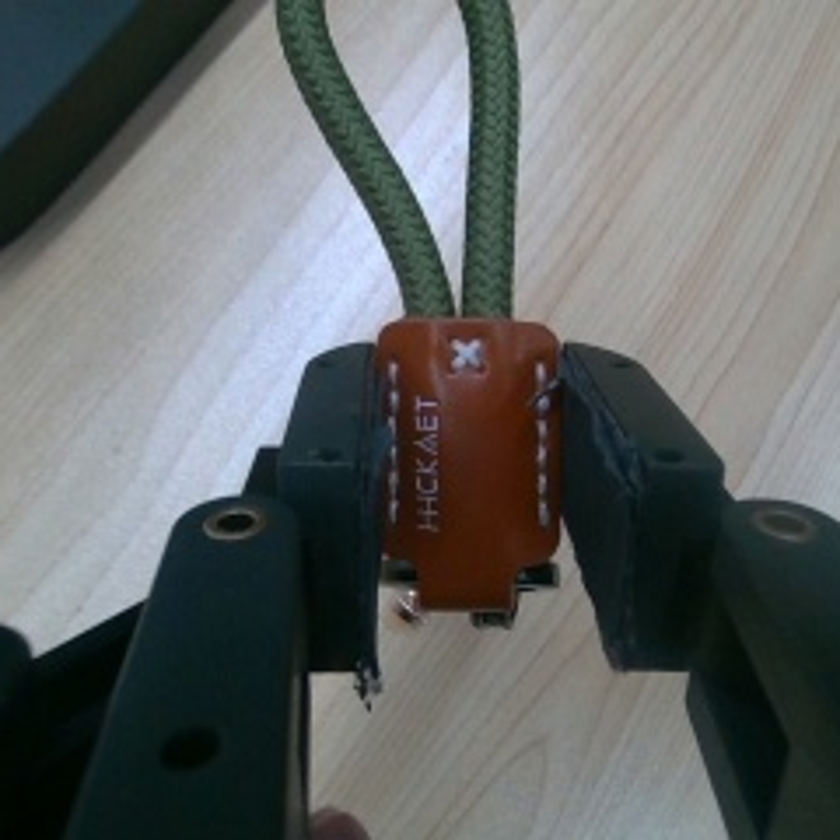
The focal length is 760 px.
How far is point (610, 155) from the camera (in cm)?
22.1
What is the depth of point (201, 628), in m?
0.06
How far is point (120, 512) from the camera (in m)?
0.19
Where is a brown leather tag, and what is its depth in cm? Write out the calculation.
Position in the image: (467, 372)
Edges: (467, 320), (467, 610)
Span in the image = 610 - 320 = 290 px
Actual span ≈ 3.5 cm
Depth = focal length · actual span / span in the image = 760 · 3.5 / 290 = 9.2 cm
